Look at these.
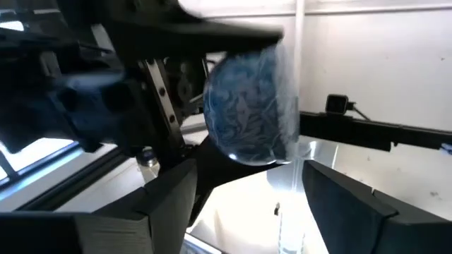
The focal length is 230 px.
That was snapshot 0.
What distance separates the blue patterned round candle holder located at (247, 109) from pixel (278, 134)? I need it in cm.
1.8
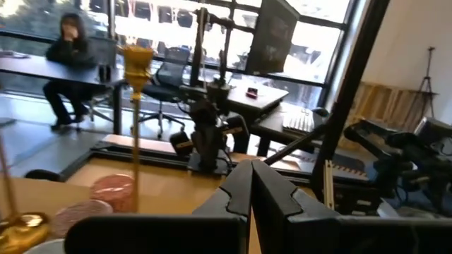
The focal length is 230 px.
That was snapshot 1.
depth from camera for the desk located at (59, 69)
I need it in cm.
198.8
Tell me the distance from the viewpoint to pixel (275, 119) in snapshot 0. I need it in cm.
9.9
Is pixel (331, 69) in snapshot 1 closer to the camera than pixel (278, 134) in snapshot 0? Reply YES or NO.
NO
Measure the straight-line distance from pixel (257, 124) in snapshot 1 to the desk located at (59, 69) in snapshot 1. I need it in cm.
192.5
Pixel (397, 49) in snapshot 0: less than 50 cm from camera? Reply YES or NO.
NO
